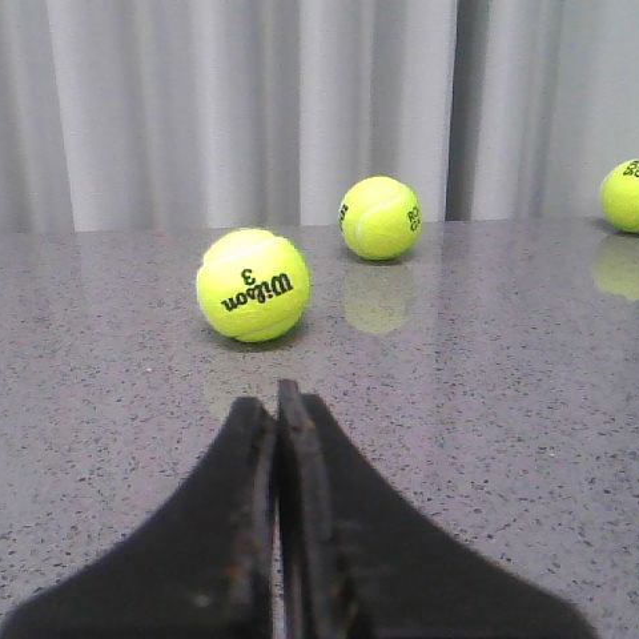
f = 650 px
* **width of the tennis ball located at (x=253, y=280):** 2.6 inches
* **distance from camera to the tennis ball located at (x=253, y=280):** 14.4 inches
